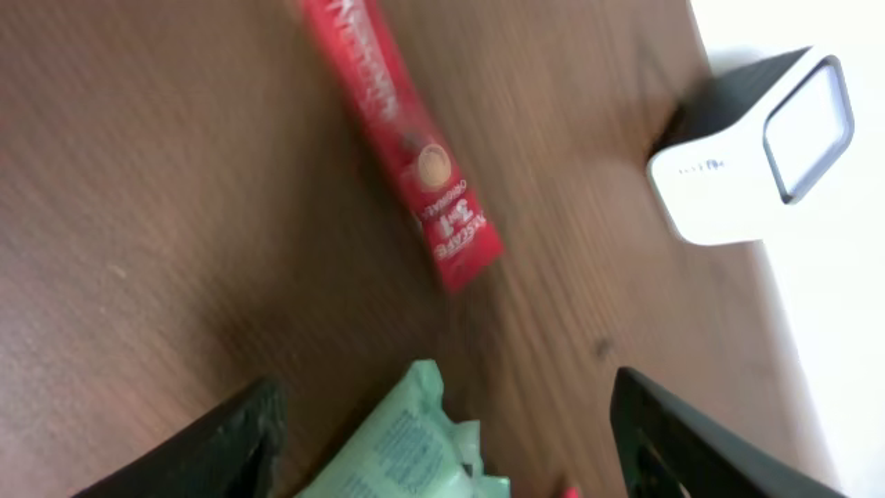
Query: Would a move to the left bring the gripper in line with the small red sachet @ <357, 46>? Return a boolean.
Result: true
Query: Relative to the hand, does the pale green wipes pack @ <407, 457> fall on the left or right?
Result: left
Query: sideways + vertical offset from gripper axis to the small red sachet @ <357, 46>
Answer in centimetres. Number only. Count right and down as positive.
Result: (-3.0, -7.0)
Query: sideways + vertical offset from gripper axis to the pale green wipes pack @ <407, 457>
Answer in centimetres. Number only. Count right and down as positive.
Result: (-1.0, 5.5)
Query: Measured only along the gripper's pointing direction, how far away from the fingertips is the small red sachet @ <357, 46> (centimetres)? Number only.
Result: 10.9
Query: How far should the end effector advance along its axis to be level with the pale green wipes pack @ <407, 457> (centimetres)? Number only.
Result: 3.5
